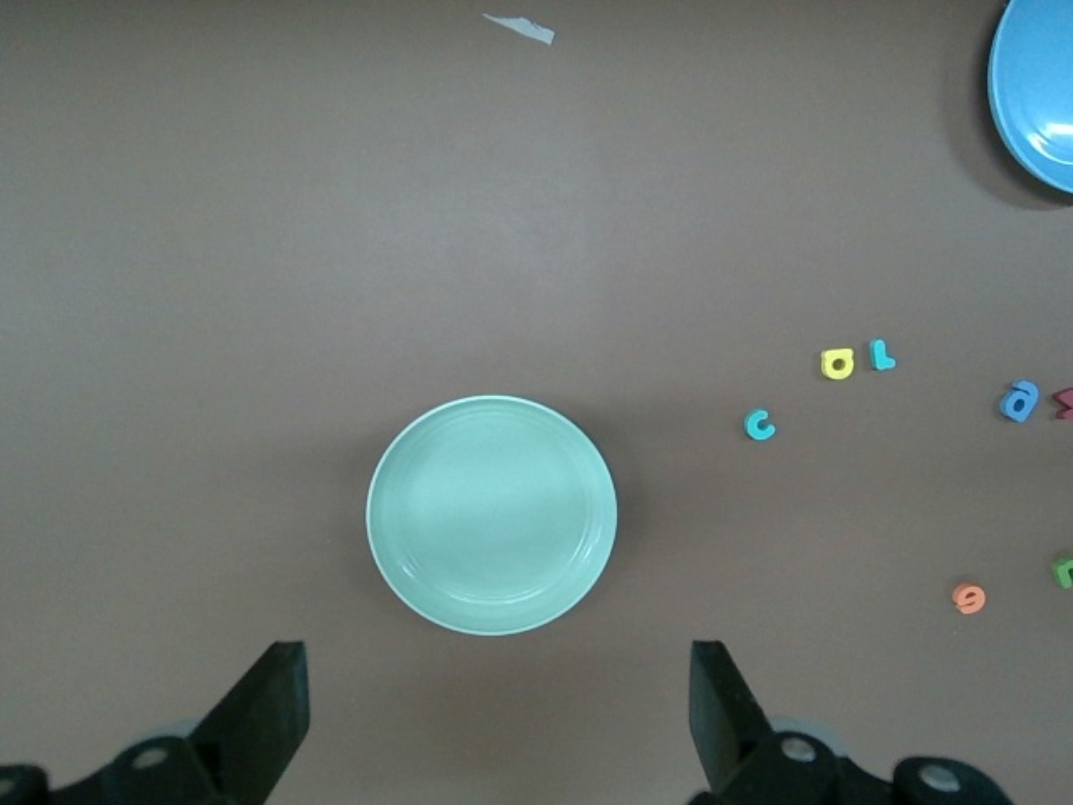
Operator: For my lab report, what is the width of the green plate?
Robot: 0.197 metres
Operator: What is the distance between the camera and the green plate?
Robot: 0.536 metres
